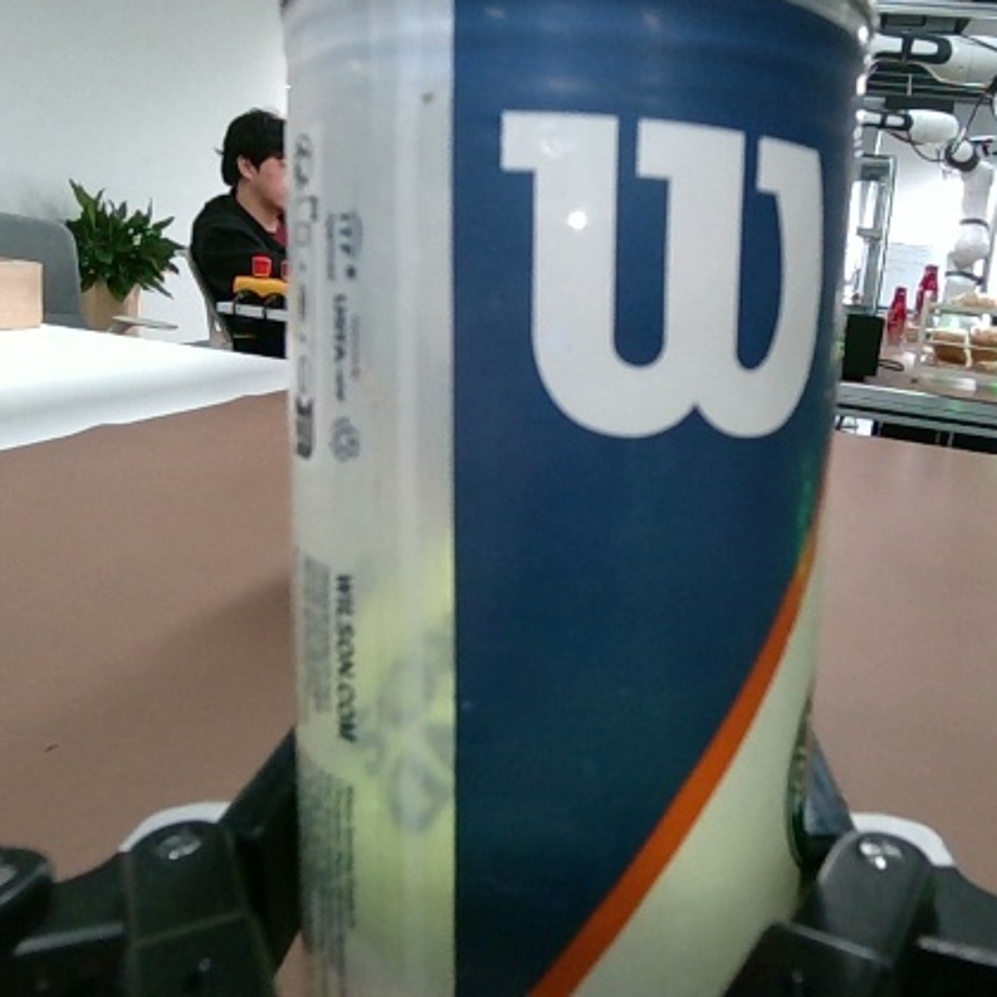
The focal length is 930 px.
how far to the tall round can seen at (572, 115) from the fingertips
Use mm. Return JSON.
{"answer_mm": 125}
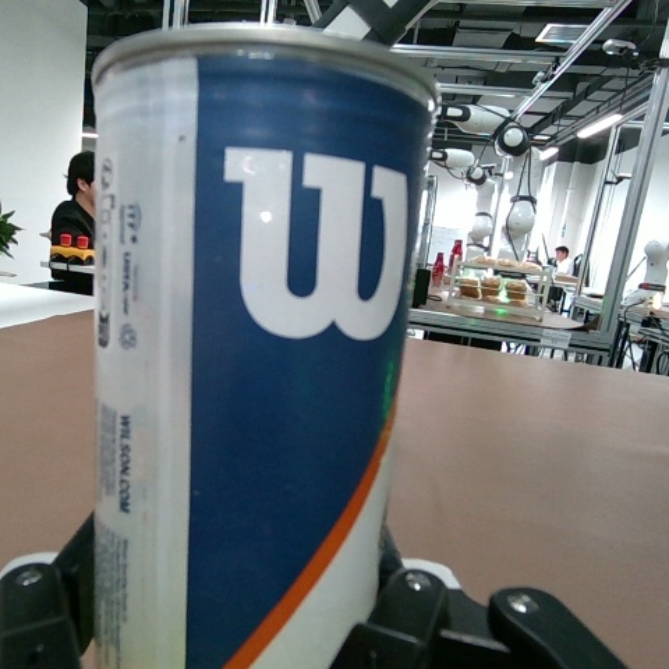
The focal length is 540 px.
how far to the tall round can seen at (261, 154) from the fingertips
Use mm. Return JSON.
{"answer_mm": 126}
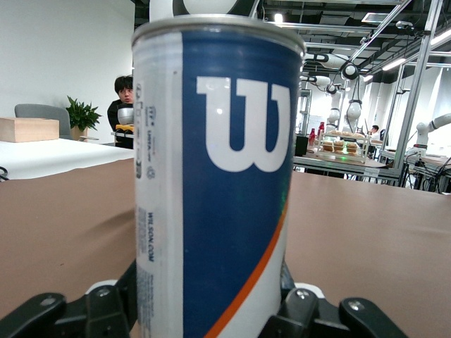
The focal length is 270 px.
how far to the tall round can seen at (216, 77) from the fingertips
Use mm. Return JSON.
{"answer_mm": 123}
